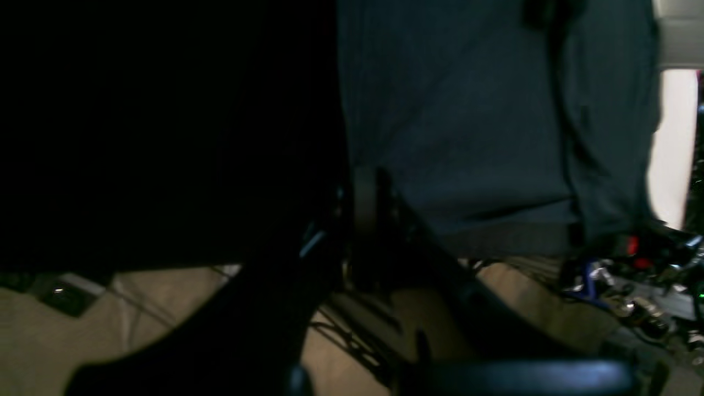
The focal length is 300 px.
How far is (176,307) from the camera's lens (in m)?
0.759

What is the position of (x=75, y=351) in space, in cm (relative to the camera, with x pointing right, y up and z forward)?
(-63.2, -33.7, 65.7)

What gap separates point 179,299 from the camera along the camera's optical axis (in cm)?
75.9

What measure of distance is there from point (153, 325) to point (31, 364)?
0.225 meters

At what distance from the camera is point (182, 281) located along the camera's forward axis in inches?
29.82

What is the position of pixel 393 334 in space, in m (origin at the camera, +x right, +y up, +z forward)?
(0.038, -0.143, 0.321)

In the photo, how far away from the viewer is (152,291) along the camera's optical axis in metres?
0.725

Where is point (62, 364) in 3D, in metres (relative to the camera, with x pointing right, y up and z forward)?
(-0.654, -0.364, 0.649)

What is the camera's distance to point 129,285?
0.698 metres

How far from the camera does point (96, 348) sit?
0.678 meters

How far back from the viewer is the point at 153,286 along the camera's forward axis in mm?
725

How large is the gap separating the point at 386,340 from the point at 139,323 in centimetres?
70.0

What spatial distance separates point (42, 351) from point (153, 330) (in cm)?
20.2

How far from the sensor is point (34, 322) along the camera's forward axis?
61.0 cm

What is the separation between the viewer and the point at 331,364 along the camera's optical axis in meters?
1.107
